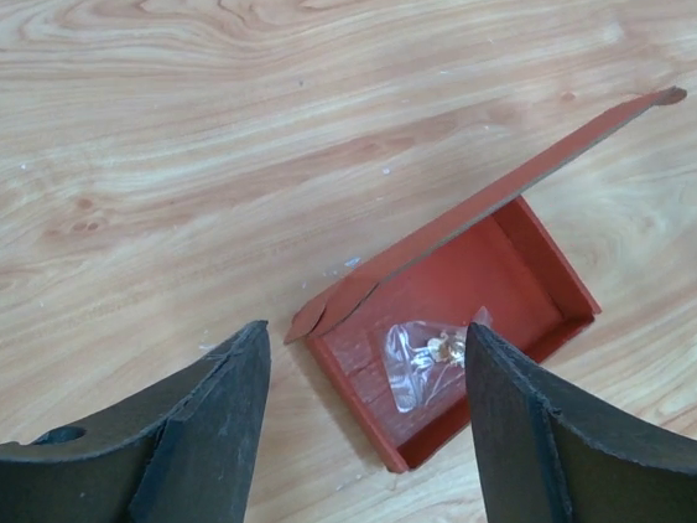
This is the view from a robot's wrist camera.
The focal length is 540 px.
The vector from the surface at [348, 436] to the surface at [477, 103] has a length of 19.7 centimetres.
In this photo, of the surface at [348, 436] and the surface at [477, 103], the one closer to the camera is the surface at [348, 436].
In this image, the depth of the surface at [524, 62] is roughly 32.2 centimetres.
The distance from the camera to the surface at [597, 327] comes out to 28.5 centimetres.
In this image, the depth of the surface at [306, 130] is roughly 27.9 centimetres.
